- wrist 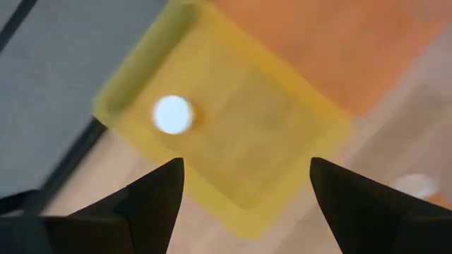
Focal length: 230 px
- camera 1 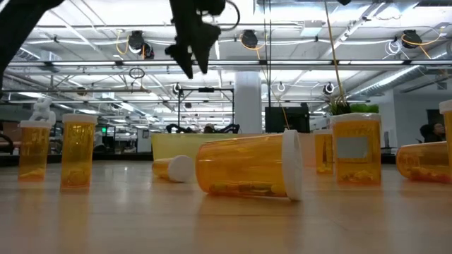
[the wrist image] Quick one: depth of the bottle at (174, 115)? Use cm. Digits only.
26.2

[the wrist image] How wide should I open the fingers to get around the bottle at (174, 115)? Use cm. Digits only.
4.7

